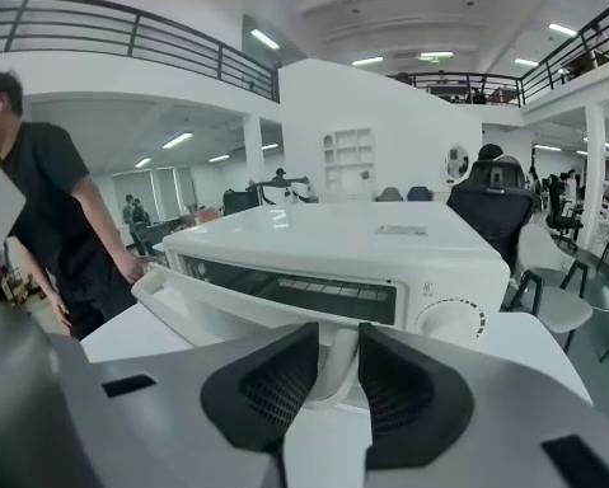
### Which sits closer to the camera, the surface at (430, 132) or the white toaster oven at (350, 240), in this frame? Reply in plain English.
The white toaster oven at (350, 240) is the nearer one.

### Which sits closer to the camera, the surface at (462, 233) or the surface at (468, 284), in this frame? Reply in plain English.
The surface at (468, 284) is the nearer one.

### Which sits closer to the camera, the surface at (295, 248) or the surface at (298, 79), in this frame? Reply in plain English.
The surface at (295, 248) is the nearer one.

### Say the depth of the surface at (478, 107). Reply in plain English.
Close to 8.1 ft.

